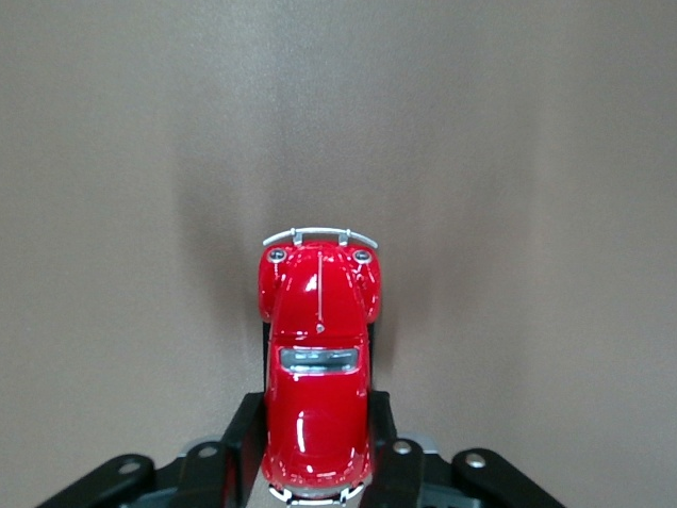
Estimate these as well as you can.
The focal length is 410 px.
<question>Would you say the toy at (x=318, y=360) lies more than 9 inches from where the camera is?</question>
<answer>No.</answer>
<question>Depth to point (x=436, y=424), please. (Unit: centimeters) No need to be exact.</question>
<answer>Approximately 18 centimeters.</answer>
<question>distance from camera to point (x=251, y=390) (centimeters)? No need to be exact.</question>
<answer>Approximately 17 centimeters.</answer>
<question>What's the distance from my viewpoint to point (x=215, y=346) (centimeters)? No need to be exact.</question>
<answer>Approximately 17 centimeters.</answer>
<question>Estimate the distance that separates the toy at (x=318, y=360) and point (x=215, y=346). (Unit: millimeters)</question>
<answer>Approximately 54 millimeters.</answer>
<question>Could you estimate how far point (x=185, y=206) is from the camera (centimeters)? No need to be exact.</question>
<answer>Approximately 16 centimeters.</answer>
